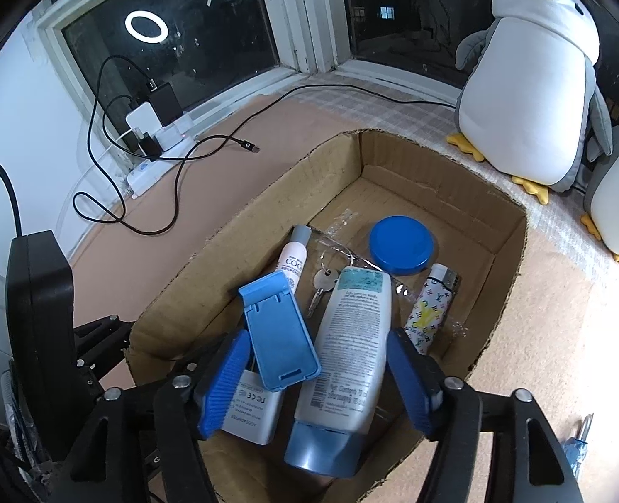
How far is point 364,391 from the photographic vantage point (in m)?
0.124

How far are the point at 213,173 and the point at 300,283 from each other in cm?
20.4

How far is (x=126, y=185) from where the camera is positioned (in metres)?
0.321

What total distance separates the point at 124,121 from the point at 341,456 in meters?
0.474

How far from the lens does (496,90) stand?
6.87 inches

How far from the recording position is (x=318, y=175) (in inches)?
8.21

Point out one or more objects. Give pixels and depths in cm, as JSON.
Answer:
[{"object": "patterned lighter", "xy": [430, 304], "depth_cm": 15.8}, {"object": "white adapter", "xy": [252, 412], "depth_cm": 13.1}, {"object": "cardboard box", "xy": [507, 275], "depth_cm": 12.3}, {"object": "small white bottle", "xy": [293, 259], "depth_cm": 19.2}, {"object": "blue lid", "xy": [401, 250], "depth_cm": 17.9}, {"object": "blue folding phone stand", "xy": [281, 329], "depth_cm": 15.5}]

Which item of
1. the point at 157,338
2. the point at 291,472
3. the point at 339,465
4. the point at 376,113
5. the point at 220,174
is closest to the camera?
the point at 339,465

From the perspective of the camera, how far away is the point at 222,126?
14.77 inches

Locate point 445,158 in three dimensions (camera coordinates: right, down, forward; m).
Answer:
(0.103, -0.072, 0.167)

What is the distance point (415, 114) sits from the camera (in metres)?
0.317

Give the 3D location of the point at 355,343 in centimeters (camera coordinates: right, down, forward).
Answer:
(2.7, 5.4, 14.2)

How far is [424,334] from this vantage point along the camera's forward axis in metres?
0.150

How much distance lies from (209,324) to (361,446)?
14.6cm

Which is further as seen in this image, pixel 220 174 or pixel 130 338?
pixel 220 174

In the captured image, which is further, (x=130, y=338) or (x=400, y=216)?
(x=400, y=216)

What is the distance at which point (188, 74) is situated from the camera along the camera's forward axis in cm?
34.6

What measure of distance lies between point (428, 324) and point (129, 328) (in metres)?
0.212
